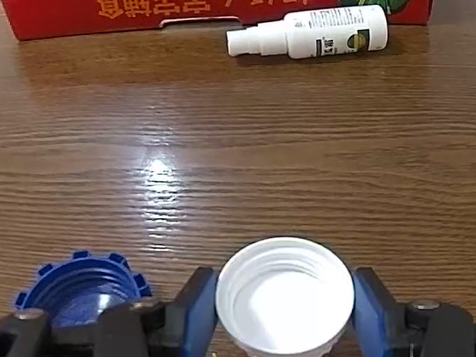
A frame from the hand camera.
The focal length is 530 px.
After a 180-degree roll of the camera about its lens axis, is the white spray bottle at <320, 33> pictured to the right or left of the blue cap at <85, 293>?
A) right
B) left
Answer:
B) left
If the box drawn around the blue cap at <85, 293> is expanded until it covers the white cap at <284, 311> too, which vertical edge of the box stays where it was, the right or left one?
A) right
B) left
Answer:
B) left
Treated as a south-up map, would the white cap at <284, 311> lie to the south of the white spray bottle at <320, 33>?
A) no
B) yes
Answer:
A) no
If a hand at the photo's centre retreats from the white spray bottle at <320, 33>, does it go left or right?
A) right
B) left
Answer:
B) left
